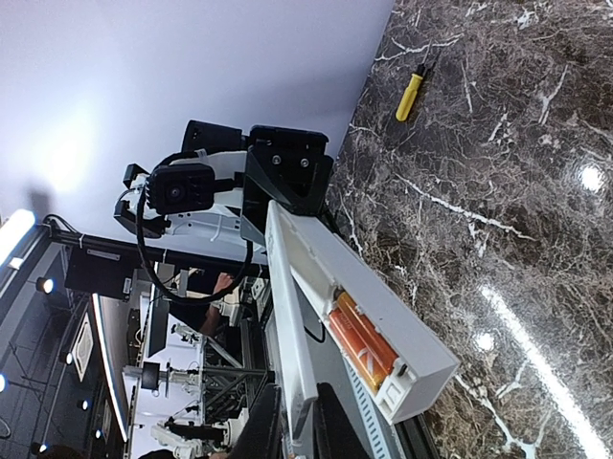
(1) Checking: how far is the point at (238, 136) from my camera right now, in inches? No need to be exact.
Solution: Around 12 in.
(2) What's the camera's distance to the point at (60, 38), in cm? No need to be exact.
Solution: Around 52 cm.
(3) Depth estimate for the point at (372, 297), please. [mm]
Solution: Around 125 mm.
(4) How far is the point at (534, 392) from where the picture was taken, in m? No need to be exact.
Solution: Around 0.21 m.
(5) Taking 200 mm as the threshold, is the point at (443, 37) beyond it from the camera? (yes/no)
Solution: Yes.
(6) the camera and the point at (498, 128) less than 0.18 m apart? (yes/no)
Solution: No.
